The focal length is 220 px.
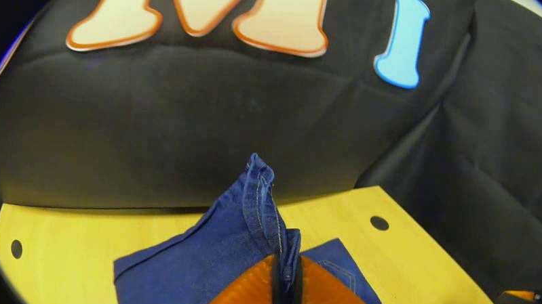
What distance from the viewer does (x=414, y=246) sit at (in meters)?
0.380

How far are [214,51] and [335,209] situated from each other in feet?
1.449

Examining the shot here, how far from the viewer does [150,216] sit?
1.145 ft

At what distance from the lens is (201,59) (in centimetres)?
23.6

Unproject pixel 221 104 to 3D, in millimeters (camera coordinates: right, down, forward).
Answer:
(-68, -74, 286)

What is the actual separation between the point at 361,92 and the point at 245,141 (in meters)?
0.236

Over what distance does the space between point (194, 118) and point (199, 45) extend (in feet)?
0.369

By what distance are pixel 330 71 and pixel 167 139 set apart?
27.0cm

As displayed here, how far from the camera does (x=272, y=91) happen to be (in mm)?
304

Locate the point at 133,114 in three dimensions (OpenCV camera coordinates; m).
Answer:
(-0.179, -0.059, 0.237)

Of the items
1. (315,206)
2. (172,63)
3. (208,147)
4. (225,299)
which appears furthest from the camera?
(315,206)

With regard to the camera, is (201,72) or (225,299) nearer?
(225,299)

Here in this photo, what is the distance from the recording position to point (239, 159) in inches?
13.99

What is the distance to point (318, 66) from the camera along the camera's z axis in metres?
0.305

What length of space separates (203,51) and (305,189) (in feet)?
1.253

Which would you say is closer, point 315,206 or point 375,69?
point 375,69

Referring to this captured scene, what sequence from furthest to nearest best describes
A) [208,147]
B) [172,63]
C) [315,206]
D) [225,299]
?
[315,206], [208,147], [172,63], [225,299]

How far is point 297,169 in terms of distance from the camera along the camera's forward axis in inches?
16.87

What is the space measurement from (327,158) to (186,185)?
286mm

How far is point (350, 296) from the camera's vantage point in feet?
0.259

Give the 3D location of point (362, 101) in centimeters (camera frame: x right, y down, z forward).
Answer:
(17.4, -11.4, 38.4)

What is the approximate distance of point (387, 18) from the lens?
28.0 centimetres

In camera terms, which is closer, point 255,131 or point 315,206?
point 255,131
